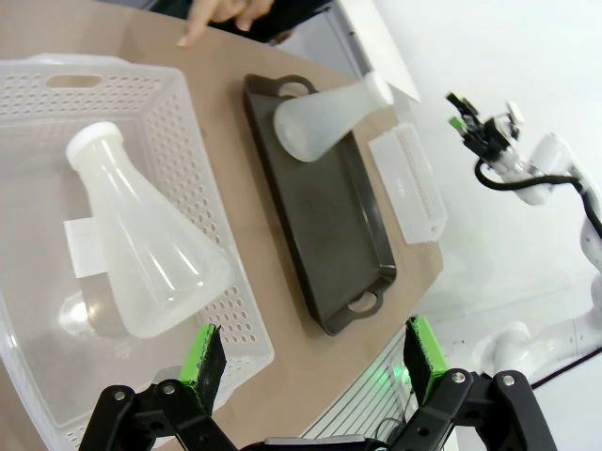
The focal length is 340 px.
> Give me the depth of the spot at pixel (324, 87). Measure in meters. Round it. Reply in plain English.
The spot at pixel (324, 87) has a depth from the camera of 0.68 m.
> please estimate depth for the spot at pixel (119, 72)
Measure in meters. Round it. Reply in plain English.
The spot at pixel (119, 72) sits 0.24 m from the camera.
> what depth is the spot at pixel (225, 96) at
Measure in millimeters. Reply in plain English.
The spot at pixel (225, 96) has a depth from the camera of 438 mm.
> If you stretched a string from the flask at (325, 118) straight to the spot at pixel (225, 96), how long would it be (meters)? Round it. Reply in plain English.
The flask at (325, 118) and the spot at pixel (225, 96) are 0.14 m apart.
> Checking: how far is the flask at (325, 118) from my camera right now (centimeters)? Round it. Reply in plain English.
In this image, the depth of the flask at (325, 118) is roughly 46 cm.
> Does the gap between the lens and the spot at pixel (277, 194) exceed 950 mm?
No
